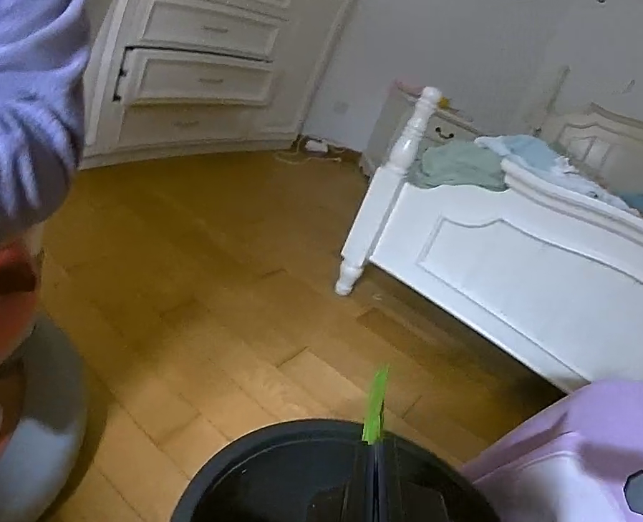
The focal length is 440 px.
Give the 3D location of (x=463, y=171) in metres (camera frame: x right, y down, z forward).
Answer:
(0.379, -0.257, 1.157)

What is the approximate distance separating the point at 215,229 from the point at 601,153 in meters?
2.560

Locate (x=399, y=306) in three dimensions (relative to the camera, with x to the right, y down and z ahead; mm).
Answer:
(263, 153, 1483)

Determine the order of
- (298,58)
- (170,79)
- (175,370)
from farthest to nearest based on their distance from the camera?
1. (298,58)
2. (170,79)
3. (175,370)

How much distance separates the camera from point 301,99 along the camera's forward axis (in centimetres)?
254.4

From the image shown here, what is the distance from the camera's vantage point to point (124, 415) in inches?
30.52

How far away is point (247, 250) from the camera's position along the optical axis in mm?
1485

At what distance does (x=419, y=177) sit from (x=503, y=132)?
6.856 ft

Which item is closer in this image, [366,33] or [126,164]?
[126,164]

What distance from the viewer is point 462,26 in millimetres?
2528

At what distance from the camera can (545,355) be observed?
1127mm

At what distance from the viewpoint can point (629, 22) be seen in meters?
2.230

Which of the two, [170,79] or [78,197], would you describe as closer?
[78,197]

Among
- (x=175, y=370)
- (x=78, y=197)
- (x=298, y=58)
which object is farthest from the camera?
(x=298, y=58)

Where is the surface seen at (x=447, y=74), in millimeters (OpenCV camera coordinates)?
(789, -1284, 2695)

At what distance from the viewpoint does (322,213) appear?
1.980 metres

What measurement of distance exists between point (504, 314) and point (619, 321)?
0.334m

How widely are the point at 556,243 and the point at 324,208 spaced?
1170 millimetres

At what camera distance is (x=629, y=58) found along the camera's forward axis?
2310mm

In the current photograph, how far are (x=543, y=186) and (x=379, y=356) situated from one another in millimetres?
642

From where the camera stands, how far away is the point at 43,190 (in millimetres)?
299

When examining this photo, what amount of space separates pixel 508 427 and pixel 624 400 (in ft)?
2.856

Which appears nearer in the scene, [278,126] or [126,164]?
[126,164]
